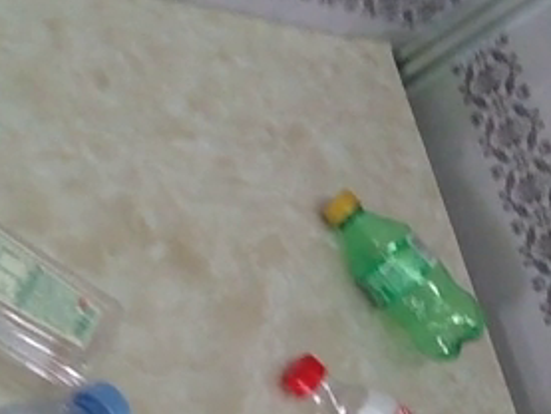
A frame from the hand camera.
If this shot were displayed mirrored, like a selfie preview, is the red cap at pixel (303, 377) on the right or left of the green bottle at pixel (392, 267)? right
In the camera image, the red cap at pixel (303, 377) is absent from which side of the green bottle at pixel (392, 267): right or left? right
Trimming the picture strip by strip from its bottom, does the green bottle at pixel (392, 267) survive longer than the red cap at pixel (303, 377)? yes
